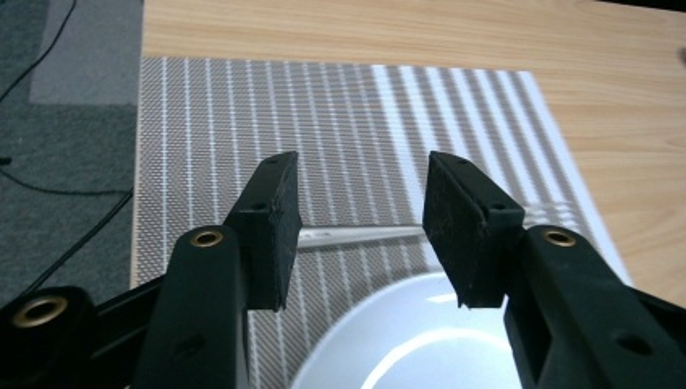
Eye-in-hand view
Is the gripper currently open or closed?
The gripper is open.
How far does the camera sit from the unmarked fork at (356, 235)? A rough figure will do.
21 cm
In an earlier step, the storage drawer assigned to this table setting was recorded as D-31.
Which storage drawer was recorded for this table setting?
Drawer D-31
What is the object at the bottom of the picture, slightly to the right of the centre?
It is a white plate.
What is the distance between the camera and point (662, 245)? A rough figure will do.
26 cm
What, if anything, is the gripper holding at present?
Nothing
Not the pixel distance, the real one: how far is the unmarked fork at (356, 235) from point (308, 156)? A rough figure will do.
6 cm
